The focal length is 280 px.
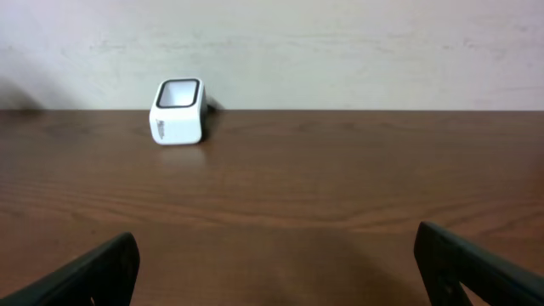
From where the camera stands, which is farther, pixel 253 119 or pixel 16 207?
pixel 253 119

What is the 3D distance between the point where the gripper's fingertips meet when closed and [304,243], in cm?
21.8

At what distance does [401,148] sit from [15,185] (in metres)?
0.598

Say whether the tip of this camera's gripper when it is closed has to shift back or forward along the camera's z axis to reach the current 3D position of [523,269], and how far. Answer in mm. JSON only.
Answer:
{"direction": "back", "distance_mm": 32}

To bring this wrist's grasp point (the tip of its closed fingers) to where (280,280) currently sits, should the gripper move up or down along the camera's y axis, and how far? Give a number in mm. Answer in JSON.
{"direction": "down", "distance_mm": 88}

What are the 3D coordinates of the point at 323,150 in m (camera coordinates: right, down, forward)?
(0.090, -0.002, 0.459)

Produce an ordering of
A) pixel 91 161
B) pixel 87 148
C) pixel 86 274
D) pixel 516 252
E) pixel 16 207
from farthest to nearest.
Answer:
pixel 87 148 > pixel 91 161 > pixel 16 207 > pixel 516 252 > pixel 86 274

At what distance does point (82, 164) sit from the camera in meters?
0.448

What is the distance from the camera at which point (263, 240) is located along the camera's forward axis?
30.4 centimetres

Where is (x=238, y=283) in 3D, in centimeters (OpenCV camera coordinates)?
(-3.0, 12.6, 26.2)

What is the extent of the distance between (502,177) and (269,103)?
41.6 centimetres

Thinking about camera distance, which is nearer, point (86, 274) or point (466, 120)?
point (86, 274)

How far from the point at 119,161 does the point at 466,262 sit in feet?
1.577

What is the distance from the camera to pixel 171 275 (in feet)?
0.888

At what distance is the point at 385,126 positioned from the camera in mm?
527

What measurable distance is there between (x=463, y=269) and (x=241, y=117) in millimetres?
530

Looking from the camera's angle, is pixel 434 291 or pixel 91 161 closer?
pixel 434 291

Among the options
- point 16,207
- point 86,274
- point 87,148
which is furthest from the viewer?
point 87,148

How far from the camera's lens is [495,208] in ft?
1.083

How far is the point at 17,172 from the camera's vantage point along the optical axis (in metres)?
0.432

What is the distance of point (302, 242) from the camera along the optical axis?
299mm

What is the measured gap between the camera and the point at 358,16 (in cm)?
49.4

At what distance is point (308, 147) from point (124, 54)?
42.8 centimetres

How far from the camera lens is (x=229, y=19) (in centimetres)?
51.5

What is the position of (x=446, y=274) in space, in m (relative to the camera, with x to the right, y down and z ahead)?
(0.052, 0.036, 0.081)

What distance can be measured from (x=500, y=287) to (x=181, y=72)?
60.2 cm

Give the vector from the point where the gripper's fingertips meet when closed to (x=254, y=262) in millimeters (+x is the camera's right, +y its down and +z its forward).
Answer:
(-15, 78, 186)
